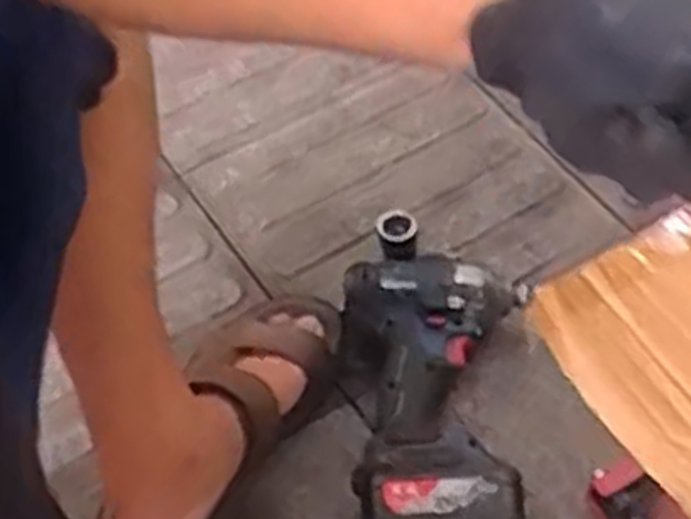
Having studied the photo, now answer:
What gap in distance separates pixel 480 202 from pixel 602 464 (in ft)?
0.926

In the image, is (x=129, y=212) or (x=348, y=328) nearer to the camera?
(x=129, y=212)

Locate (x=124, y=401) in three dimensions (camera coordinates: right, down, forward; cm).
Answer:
(-14.0, 9.0, 72.9)

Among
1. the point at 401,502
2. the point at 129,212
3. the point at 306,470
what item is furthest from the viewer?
the point at 306,470

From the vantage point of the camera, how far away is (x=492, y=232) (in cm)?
98.8

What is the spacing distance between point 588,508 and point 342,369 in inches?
8.91

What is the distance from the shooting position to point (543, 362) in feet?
2.734

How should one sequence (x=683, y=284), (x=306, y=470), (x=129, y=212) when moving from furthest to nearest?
(x=306, y=470) → (x=129, y=212) → (x=683, y=284)

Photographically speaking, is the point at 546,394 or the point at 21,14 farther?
the point at 546,394

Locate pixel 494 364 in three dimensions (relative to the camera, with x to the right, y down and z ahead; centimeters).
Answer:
(11.4, 8.0, 85.4)

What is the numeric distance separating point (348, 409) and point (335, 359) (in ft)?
0.140

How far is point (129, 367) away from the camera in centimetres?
72.7

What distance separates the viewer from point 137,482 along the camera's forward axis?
73.8cm

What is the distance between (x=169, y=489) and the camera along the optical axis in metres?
0.751

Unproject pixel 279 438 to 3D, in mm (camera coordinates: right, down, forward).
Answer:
(-51, 139, 875)

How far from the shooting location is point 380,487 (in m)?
0.772

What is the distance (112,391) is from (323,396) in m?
0.221

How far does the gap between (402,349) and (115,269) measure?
10.67 inches

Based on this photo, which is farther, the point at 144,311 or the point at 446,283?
the point at 446,283

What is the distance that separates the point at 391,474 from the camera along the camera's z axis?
77.8 cm

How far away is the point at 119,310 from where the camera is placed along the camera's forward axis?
2.342 feet

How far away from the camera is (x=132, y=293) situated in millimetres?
718
